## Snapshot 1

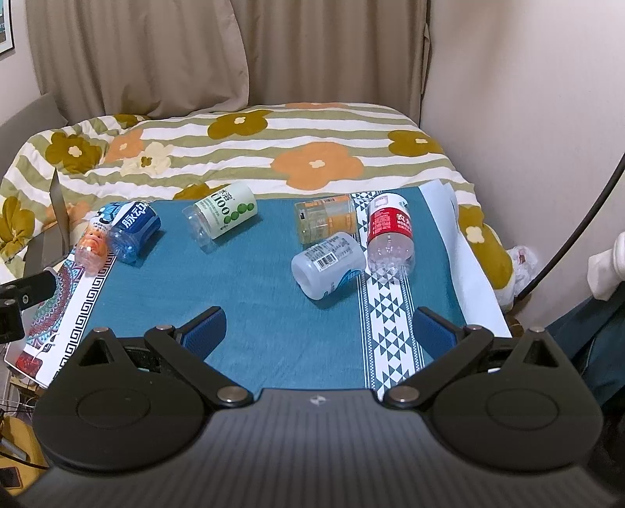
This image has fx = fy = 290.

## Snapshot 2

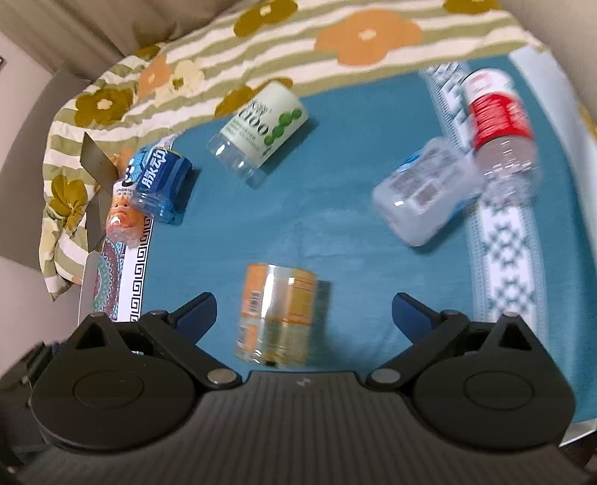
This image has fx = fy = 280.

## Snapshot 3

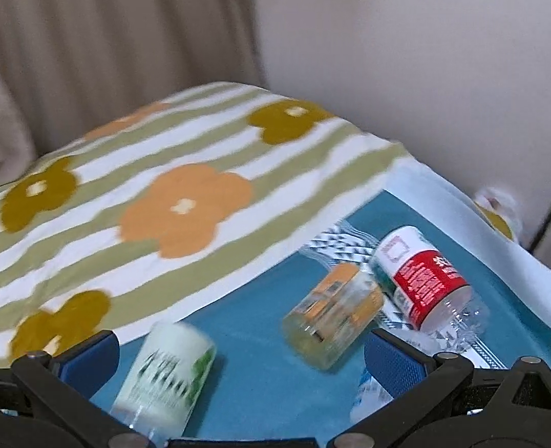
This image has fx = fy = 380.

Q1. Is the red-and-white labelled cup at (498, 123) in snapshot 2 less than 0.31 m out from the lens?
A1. yes

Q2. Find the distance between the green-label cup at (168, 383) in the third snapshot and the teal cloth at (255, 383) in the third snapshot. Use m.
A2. 0.086 m

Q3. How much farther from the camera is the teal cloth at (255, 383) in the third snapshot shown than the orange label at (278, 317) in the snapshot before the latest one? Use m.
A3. 0.123 m

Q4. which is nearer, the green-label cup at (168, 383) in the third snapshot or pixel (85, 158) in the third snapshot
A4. the green-label cup at (168, 383) in the third snapshot

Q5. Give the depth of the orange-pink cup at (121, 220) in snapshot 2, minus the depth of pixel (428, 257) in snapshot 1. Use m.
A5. -0.086 m

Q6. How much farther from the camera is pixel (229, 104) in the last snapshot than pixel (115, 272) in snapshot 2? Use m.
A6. 0.772 m

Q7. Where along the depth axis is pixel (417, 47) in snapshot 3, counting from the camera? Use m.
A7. 0.814 m

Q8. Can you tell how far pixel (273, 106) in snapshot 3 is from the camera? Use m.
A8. 1.076 m

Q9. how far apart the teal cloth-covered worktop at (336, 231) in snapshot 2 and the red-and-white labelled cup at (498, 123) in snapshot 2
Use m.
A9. 0.183 m

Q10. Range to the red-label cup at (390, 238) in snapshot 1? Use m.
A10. 0.364 m

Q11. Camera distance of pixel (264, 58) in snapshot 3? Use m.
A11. 1.349 m

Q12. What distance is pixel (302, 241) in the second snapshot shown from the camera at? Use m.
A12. 0.275 m

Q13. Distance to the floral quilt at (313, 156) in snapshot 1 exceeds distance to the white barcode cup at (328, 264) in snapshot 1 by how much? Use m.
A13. 0.624 m

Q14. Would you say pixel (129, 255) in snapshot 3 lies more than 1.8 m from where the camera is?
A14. no

